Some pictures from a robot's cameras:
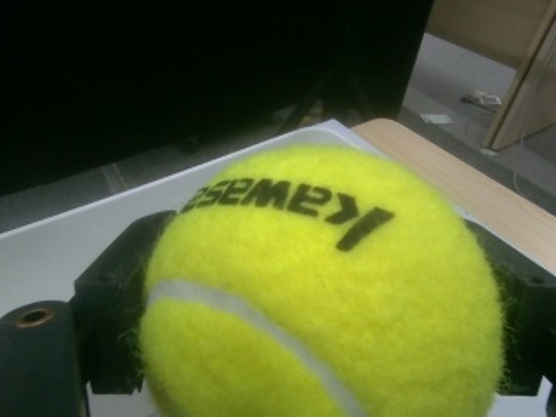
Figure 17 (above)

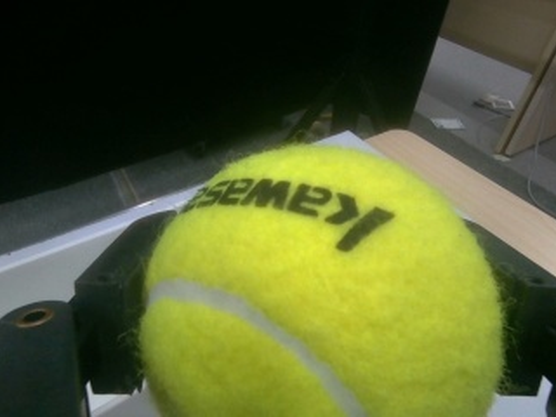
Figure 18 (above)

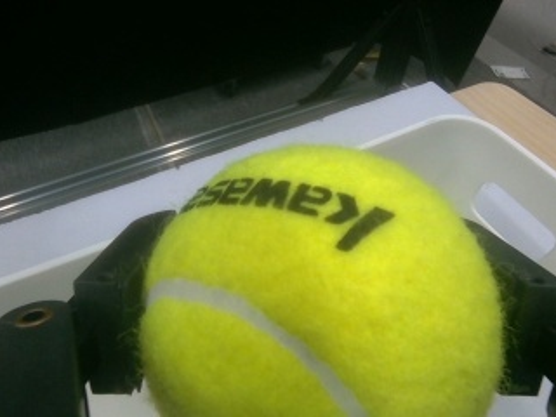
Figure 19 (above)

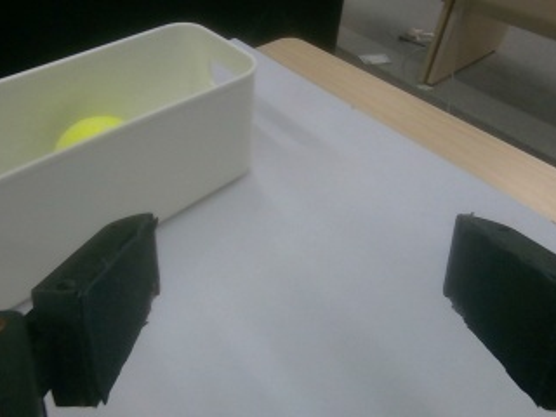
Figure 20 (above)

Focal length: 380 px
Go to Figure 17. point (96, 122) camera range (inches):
44
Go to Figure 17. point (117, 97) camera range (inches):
44
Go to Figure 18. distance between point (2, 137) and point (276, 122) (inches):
38
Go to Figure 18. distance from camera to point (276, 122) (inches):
63
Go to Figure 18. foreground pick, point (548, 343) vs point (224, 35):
point (548, 343)
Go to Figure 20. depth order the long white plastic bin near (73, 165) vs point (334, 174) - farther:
point (334, 174)
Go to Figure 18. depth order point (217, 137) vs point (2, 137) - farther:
point (217, 137)
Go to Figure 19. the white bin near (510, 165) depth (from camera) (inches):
7
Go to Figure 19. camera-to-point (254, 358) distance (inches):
2
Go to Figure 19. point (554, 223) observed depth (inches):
6
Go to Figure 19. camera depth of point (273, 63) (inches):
50
